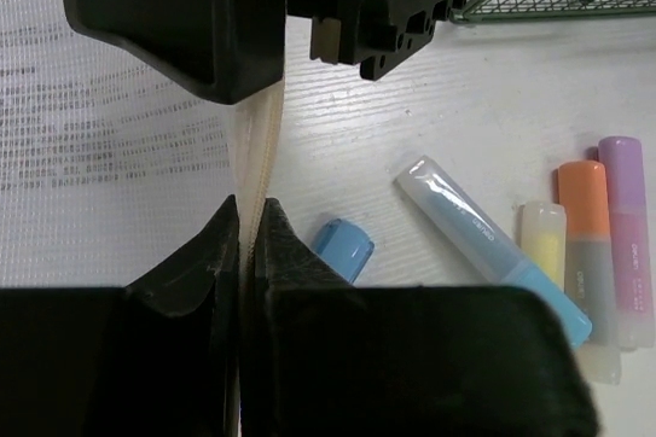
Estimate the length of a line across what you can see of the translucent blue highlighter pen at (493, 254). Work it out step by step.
Real span: about 2.3 cm
Edge pixels: (478, 270), (510, 239)
Apparent span = sqrt((510 - 478)^2 + (270 - 239)^2) = 45 px
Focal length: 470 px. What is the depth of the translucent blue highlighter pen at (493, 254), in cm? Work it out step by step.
Depth = focal length * real span / apparent span = 470 * 2.3 / 45 = 24.0 cm
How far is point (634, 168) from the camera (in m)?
0.268
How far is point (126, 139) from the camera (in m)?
0.242
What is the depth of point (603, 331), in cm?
25.3
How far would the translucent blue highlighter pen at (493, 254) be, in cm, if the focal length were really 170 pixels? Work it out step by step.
Depth = focal length * real span / apparent span = 170 * 2.3 / 45 = 8.7 cm
